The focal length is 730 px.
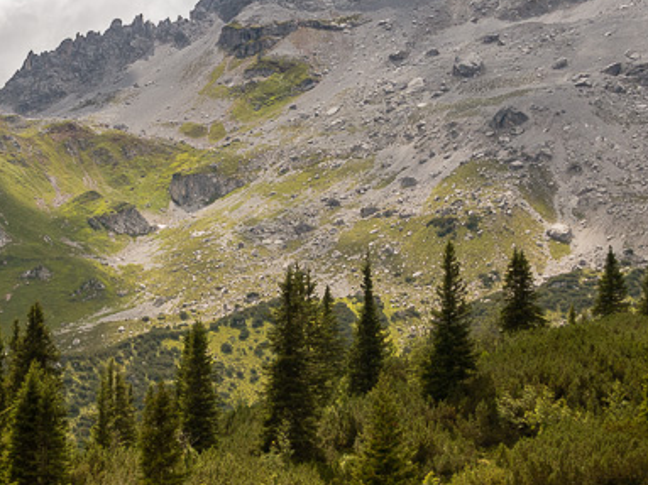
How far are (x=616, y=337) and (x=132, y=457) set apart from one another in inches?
847

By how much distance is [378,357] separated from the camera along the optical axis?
155 ft

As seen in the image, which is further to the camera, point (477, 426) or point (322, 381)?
point (322, 381)

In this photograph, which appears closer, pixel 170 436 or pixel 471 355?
pixel 170 436

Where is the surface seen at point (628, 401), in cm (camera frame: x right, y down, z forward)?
(986, 561, 2752)

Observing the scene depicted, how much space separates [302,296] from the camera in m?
44.5

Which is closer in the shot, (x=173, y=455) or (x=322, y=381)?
(x=173, y=455)

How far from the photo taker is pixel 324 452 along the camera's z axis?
33.4 m

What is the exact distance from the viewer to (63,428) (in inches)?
1026

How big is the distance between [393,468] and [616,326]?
26.4 m

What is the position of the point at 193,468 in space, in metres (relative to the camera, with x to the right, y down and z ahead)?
(-5.27, 9.18, 28.25)

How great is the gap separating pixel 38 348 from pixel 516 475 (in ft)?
105

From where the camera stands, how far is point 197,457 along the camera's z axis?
3077 centimetres

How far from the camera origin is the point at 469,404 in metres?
31.6

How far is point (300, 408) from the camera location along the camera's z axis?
37.8 meters

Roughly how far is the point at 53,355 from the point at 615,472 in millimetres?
35604

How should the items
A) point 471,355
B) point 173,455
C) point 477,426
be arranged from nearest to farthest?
point 173,455 → point 477,426 → point 471,355

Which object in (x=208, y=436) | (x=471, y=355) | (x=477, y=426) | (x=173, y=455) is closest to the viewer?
(x=173, y=455)

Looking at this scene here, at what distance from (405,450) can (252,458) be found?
664 inches

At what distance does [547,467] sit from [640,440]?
242 cm

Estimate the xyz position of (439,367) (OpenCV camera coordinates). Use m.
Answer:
(4.81, 5.89, 34.86)

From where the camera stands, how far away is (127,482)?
25892 mm

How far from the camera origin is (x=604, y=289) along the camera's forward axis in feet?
215
